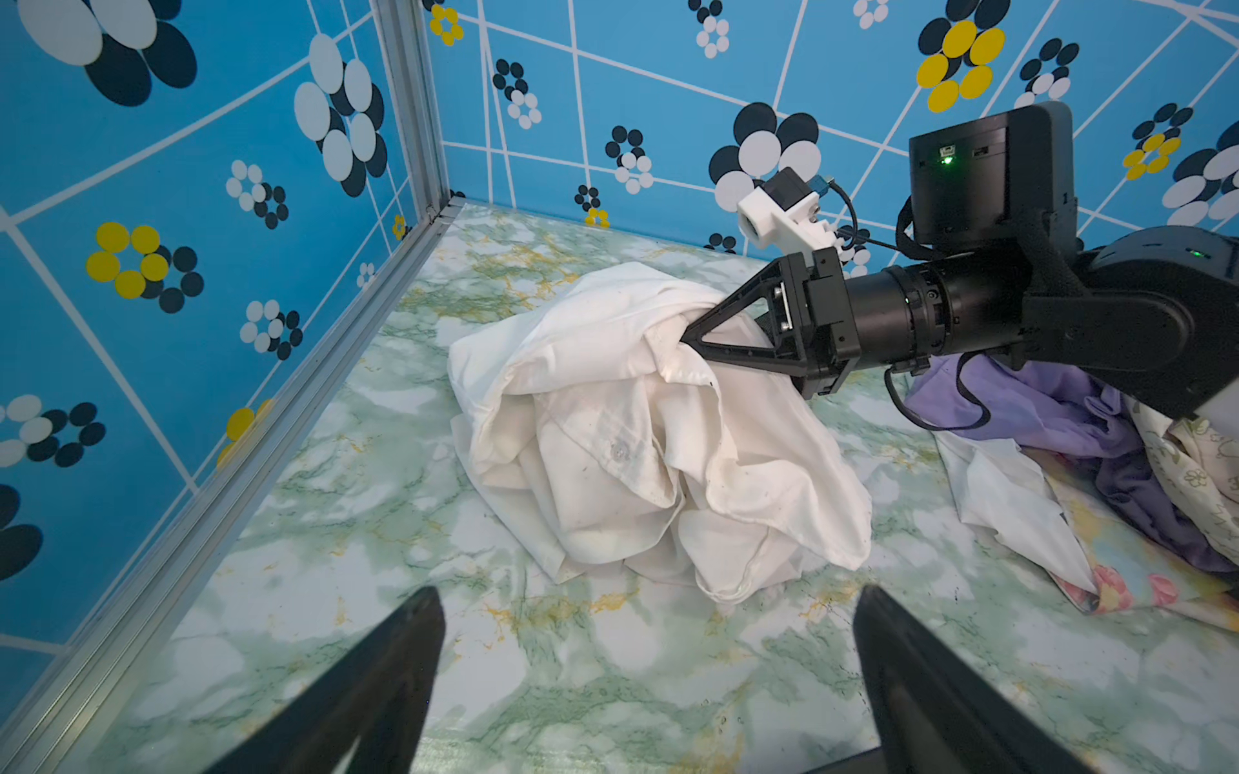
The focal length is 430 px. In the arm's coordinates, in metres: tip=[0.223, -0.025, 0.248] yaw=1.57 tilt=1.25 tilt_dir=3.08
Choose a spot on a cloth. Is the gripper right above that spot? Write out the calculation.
Cloth: pixel (651, 458)
Where the gripper would land: (567, 747)
Gap right in the image ≈ 0.030 m
Gap up in the image ≈ 0.118 m
Image right, in the arm's axes = (cos(yaw), sin(yaw)) = (cos(1.57), sin(1.57)) = (0.001, 1.000)
Image up, in the arm's axes = (-sin(yaw), cos(yaw)) = (-1.000, 0.001)
Move = gap right * image right + gap up * image up = 0.030 * (0.001, 1.000) + 0.118 * (-1.000, 0.001) = (-0.118, 0.030) m
Target = tip + move = (0.223, -0.025) + (-0.118, 0.030) = (0.105, 0.005) m
Length of the move = sqrt((-0.118)^2 + 0.030^2) = 0.122 m
Lined up (within 0.02 m)? 0.122 >= 0.02, so no
